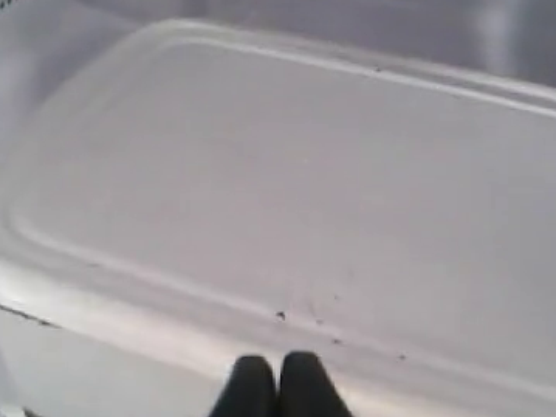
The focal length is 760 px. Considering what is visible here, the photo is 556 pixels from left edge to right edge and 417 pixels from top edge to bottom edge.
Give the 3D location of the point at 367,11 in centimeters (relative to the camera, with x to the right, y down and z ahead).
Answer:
(4.4, -9.7, 37.7)

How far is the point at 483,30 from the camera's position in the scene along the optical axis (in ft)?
1.198

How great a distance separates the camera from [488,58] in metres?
0.372

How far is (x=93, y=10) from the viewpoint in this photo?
0.326 meters

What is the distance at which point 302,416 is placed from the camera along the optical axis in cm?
9.4

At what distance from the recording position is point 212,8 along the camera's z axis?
0.386 metres

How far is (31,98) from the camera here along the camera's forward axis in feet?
0.966

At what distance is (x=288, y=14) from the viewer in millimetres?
387

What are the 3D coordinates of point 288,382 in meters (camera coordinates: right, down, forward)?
(0.001, 0.024, 0.104)

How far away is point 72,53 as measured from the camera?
0.316 m

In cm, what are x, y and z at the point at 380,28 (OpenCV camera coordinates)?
(5.1, -8.9, 38.0)

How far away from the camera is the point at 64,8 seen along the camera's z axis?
1.000ft
